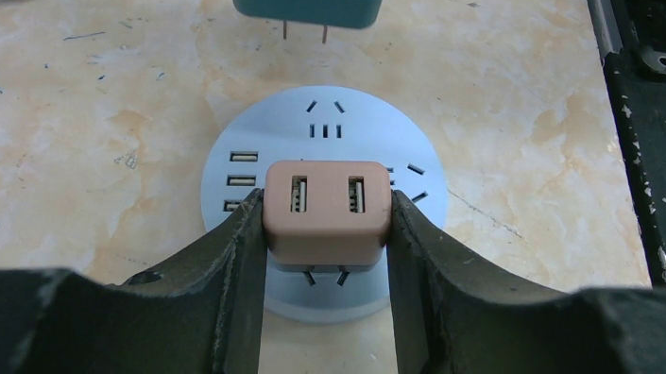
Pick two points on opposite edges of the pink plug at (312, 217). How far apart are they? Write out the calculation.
Real size: about 3.8 cm
Edge pixels: (263, 217), (390, 217)
Size in pixels = 390 - 263 = 127 px
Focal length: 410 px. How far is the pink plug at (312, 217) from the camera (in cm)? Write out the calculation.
Distance = focal length * real size / size in pixels = 410 * 3.8 / 127 = 12.3 cm
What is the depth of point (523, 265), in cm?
19.5
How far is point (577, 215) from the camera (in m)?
0.210
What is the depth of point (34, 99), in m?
0.229
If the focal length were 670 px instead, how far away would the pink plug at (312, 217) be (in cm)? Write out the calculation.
Distance = focal length * real size / size in pixels = 670 * 3.8 / 127 = 20.0 cm
